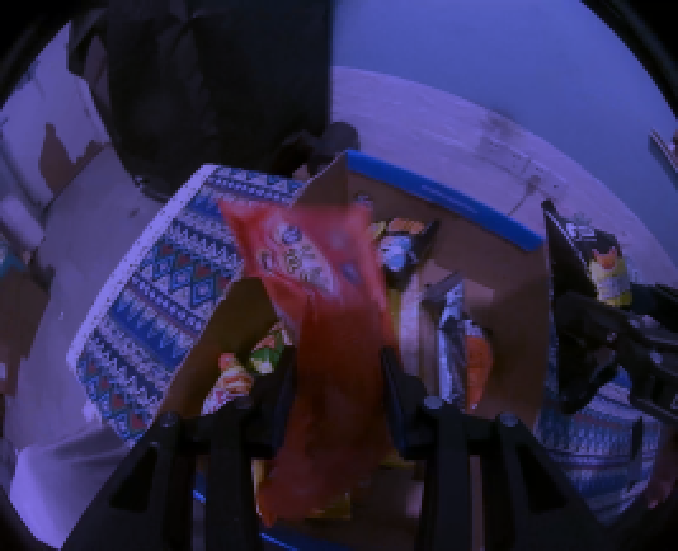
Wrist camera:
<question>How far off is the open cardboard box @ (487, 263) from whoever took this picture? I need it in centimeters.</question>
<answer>From the viewpoint of this photo, the open cardboard box @ (487, 263) is 26.7 cm away.</answer>
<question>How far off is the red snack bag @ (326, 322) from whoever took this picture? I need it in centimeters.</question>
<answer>The camera is separated from the red snack bag @ (326, 322) by 9.5 cm.</answer>
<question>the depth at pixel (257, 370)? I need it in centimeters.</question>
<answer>The depth at pixel (257, 370) is 18.7 cm.</answer>
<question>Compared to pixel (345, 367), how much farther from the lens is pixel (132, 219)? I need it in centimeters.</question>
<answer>The front-to-back separation from pixel (345, 367) back to pixel (132, 219) is 75.2 cm.</answer>
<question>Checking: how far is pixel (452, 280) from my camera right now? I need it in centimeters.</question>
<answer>Pixel (452, 280) is at a depth of 19.5 cm.</answer>
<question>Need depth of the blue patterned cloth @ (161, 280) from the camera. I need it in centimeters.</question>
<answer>The depth of the blue patterned cloth @ (161, 280) is 28.8 cm.</answer>
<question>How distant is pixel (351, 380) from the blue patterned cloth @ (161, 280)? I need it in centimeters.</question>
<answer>distance from the blue patterned cloth @ (161, 280) to pixel (351, 380) is roughly 30.9 cm</answer>
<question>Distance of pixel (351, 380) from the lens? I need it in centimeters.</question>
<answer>From where the picture was taken, pixel (351, 380) is about 9.6 cm away.</answer>
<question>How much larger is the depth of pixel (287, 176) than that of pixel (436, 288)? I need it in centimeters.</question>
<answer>The extra depth of pixel (287, 176) over pixel (436, 288) is 56.5 cm.</answer>
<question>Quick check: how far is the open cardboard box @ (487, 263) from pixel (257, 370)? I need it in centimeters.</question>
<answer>The segment joining the open cardboard box @ (487, 263) and pixel (257, 370) has a length of 26.7 cm.</answer>
